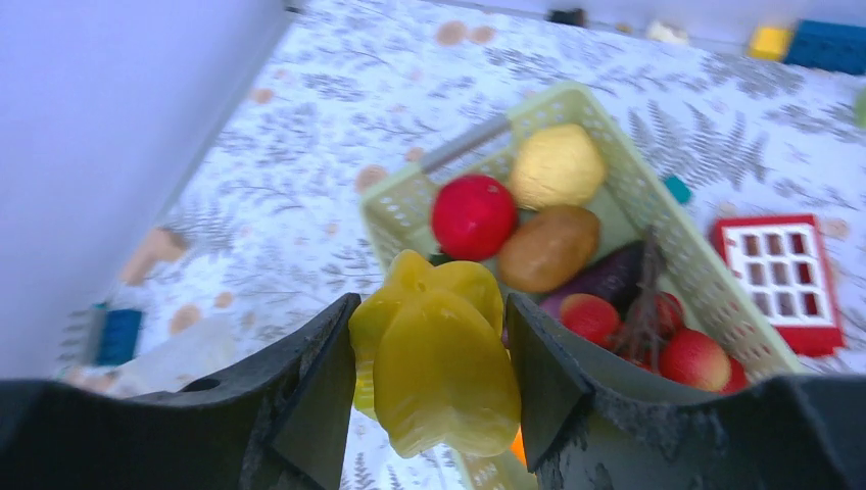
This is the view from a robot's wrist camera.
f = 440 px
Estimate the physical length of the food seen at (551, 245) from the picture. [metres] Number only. 0.084
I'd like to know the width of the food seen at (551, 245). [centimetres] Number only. 5.4
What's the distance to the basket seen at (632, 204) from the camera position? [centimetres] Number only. 35.5
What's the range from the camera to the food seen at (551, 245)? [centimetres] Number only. 33.0
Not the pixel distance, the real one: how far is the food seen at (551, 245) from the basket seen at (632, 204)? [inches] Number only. 3.3
